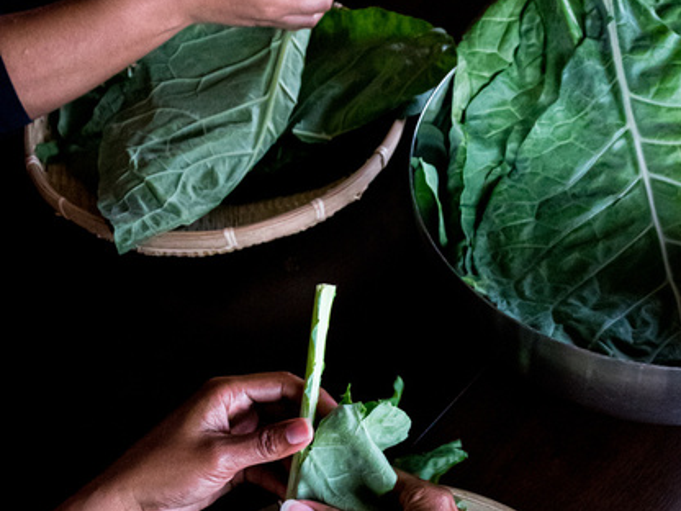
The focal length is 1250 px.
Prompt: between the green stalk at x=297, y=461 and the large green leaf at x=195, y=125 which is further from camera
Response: large green leaf

